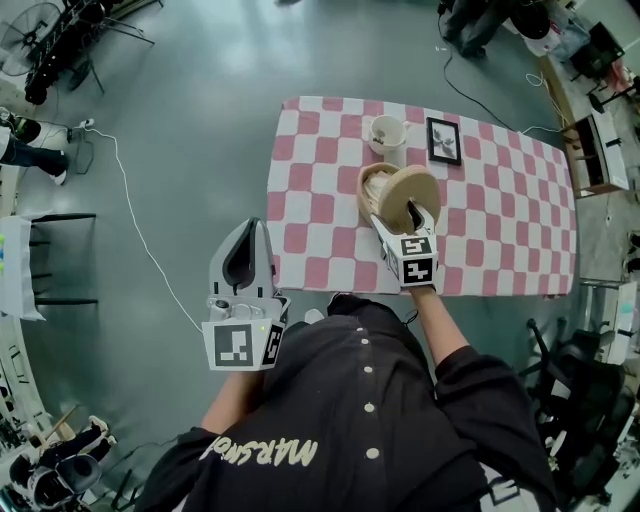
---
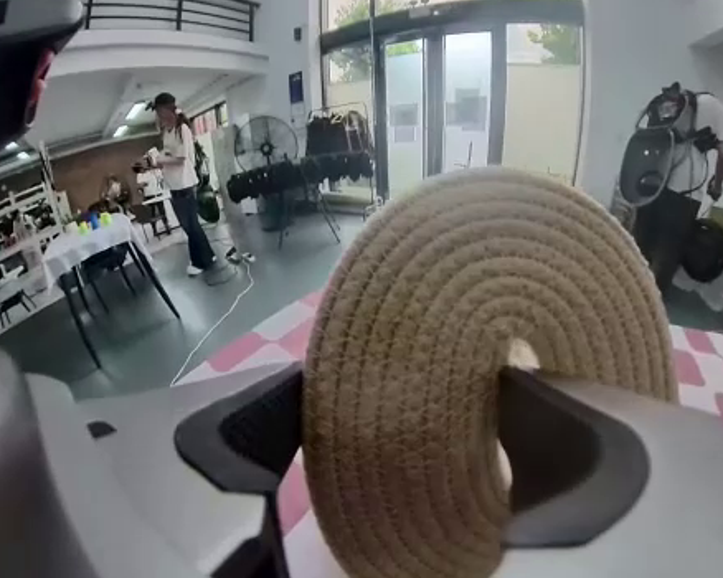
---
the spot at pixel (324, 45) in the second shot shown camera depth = 8.8 ft
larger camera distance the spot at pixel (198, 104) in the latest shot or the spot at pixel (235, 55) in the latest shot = the spot at pixel (198, 104) in the latest shot
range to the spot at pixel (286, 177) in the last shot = 7.4 ft
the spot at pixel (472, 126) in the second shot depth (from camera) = 7.7 ft
